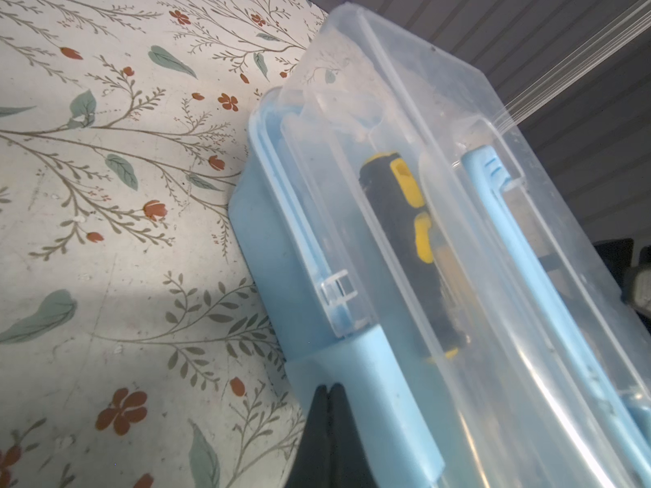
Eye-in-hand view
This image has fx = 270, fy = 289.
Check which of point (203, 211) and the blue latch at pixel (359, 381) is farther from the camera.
Point (203, 211)

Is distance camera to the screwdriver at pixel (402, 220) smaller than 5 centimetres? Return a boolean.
False

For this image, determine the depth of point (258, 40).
27.5 centimetres

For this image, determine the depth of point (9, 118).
13.7 centimetres

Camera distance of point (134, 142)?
16.6 centimetres

